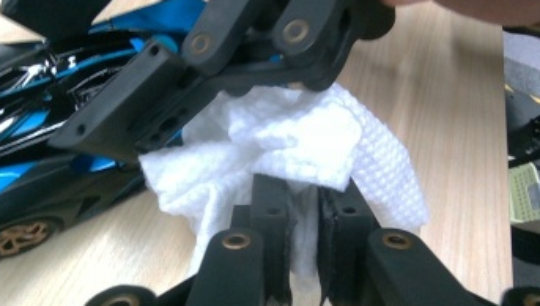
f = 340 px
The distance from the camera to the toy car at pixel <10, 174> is 9.6 cm.
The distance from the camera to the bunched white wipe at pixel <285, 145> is 8.7 cm.
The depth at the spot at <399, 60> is 20.0 cm.
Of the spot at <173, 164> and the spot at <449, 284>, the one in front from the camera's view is the spot at <449, 284>.
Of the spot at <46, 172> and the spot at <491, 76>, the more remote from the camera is the spot at <491, 76>.
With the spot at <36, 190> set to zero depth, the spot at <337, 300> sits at -2.4 cm.
